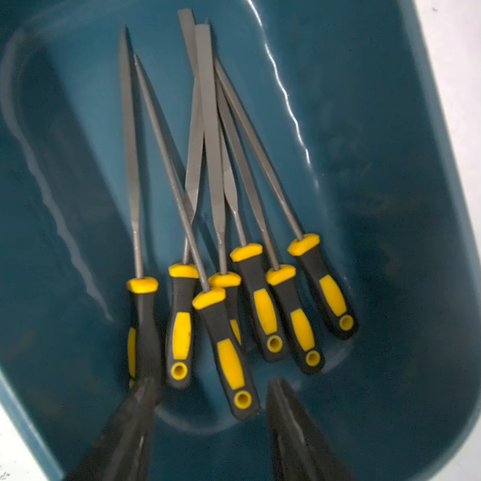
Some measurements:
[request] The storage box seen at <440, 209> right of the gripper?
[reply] yes
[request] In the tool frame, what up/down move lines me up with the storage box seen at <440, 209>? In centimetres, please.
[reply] up 5.3
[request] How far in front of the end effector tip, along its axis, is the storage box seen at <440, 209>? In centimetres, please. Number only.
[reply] 3.4
